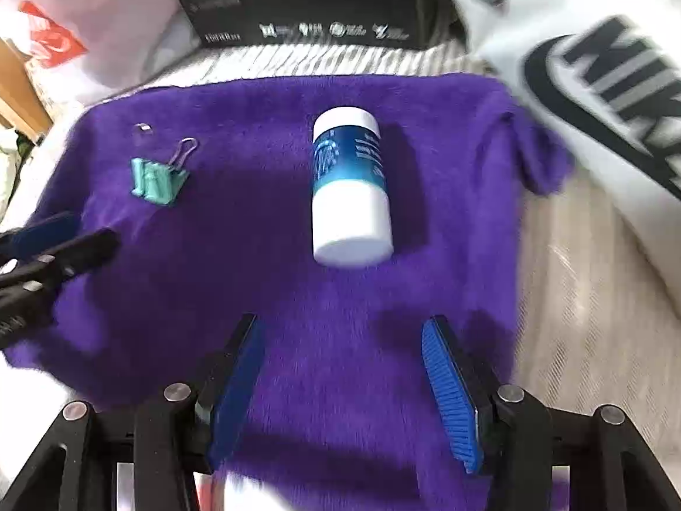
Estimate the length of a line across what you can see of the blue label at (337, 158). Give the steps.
Physical size: about 3.2 cm
Edges: (314, 160), (380, 157)
Size in the image = sqrt((380 - 314)^2 + (160 - 157)^2) = 66 px
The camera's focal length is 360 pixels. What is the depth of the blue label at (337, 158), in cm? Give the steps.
Depth = focal length * physical size / size in the image = 360 * 3.2 / 66 = 17.5 cm
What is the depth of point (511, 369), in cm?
11.8
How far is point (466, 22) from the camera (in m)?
0.20
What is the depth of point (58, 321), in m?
0.20
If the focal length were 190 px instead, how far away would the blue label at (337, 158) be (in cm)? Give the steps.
Depth = focal length * physical size / size in the image = 190 * 3.2 / 66 = 9.2 cm
